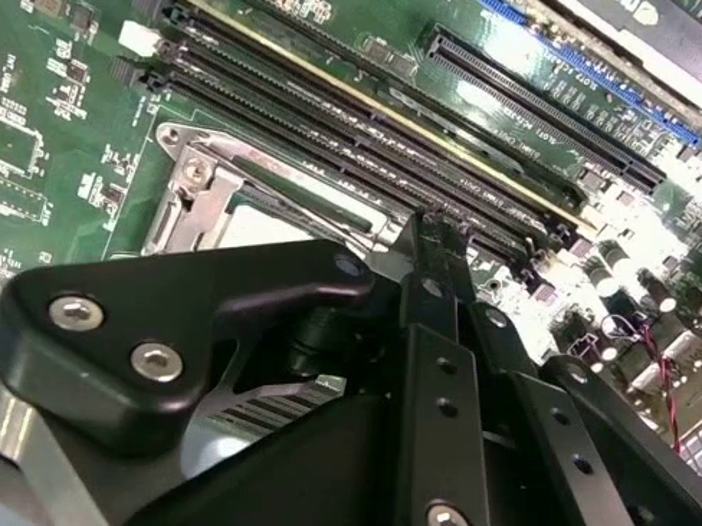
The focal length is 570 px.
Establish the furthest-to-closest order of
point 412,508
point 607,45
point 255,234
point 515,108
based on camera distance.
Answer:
point 255,234, point 515,108, point 607,45, point 412,508

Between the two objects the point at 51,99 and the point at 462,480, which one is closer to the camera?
the point at 462,480

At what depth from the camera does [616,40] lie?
10.6cm

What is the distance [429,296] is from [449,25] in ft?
0.313

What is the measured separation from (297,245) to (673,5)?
0.084 meters

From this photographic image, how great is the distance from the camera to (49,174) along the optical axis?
0.200 m

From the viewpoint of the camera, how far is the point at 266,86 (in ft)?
0.581

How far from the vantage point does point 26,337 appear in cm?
7.0

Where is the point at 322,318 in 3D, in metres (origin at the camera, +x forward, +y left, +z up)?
(0.108, 0.005, -0.011)

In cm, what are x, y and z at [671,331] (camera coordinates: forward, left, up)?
(21.1, -12.3, -2.6)

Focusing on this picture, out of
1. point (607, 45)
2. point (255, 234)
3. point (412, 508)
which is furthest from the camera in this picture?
point (255, 234)

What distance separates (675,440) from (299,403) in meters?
0.150

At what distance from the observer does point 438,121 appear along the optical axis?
17.1cm

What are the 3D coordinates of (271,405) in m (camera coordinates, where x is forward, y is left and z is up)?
(0.248, 0.034, -0.062)

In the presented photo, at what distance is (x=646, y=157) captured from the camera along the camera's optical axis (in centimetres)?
18.8

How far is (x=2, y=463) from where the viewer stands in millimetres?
80

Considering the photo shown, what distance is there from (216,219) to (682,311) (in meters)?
0.178

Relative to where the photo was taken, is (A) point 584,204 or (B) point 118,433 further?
(A) point 584,204

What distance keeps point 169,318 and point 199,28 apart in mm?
117

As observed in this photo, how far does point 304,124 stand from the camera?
0.186 metres

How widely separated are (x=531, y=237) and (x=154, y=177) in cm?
13.2

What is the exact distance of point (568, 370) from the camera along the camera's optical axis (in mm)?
119

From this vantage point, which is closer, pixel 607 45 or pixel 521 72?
pixel 607 45
